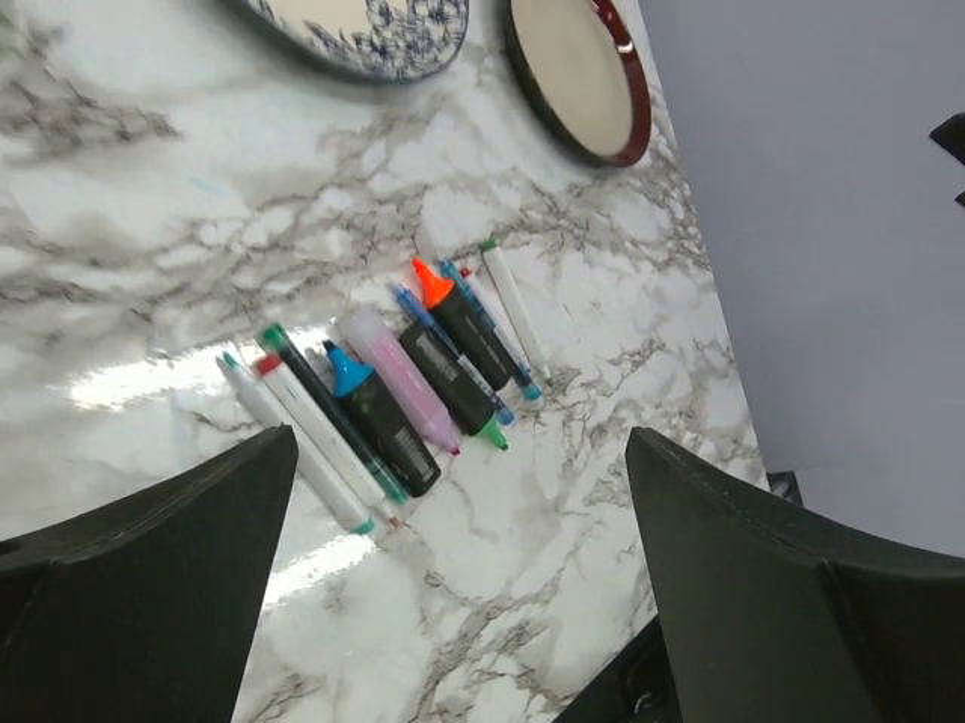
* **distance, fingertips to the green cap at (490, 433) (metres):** 0.22
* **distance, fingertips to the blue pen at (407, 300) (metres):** 0.21
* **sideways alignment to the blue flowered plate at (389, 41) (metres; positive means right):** -0.05
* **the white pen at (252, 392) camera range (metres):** 0.28
